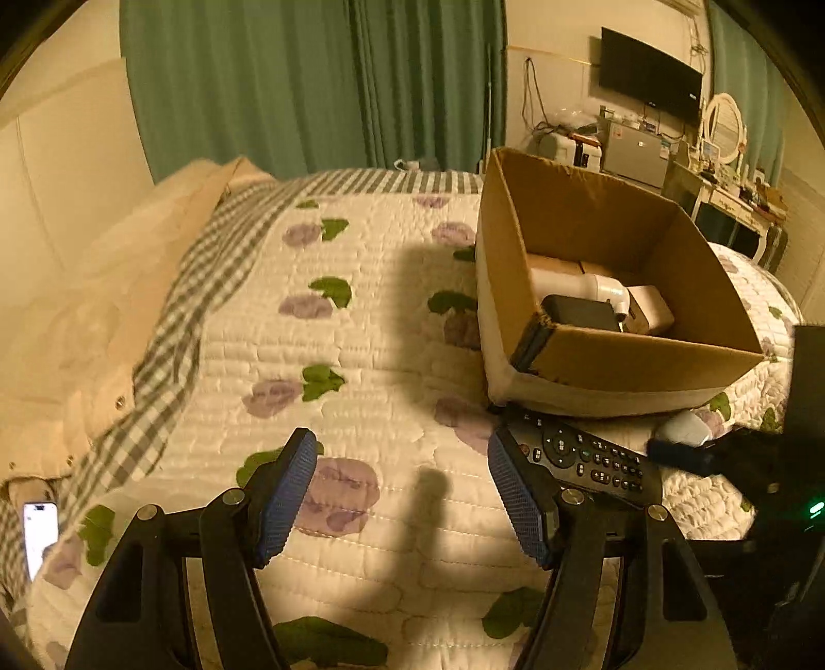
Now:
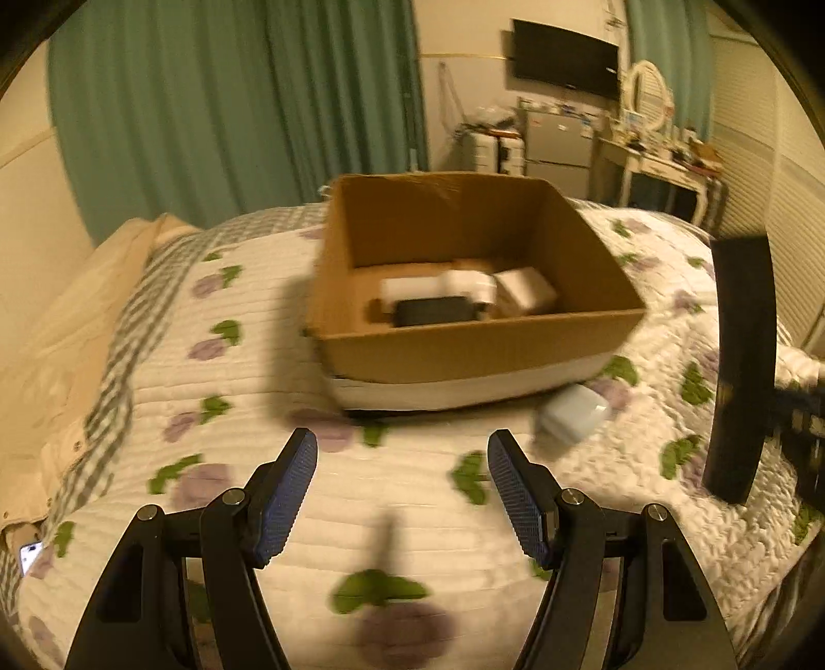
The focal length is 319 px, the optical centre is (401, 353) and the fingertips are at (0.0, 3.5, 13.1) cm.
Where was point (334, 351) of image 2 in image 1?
[551, 340]
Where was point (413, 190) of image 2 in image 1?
[566, 182]
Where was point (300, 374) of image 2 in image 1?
[434, 354]
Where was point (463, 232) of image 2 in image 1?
[598, 235]
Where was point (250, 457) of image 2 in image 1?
[381, 452]
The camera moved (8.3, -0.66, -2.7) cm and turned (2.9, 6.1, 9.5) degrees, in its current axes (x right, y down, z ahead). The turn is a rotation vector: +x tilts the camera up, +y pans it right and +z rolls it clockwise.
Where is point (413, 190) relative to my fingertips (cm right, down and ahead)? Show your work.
In image 1: (566, 182)
Lens distortion: too large to triangulate
Depth by eye ≈ 27.3 cm
Right of the camera ≈ 1.2 cm
Down from the camera ≈ -15.3 cm
Offset = (right, down, depth) − fingertips = (1.2, -15.3, 27.3) − (0.0, 3.5, 13.1) = (1.2, -18.8, 14.2) cm
Between the fingers? no
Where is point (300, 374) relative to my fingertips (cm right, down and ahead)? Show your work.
In image 1: (434, 354)
Lens distortion: small
Corrected for the turn = (434, 354) rotated by (-2.9, -6.1, -9.5) degrees = (401, 367)
Disparity in x = 401 − 300 = 101 px
Pixels from centre = 401 − 401 = 0 px
Depth = (focal length × move right − pixels from centre × move ahead) ÷ disparity = (319 × 8.3 − 0 × (-2.7)) ÷ 101 = (2647.7 − 0) ÷ 101 = 2647.7 ÷ 101 = 26.2 cm
Right of the camera ≈ -8.5 cm
Down from the camera ≈ 1.8 cm
Offset = (right, down, depth) − fingertips = (-8.5, 1.8, 26.2) − (0.0, 3.5, 13.1) = (-8.5, -1.7, 13.1) cm
Between the fingers? no
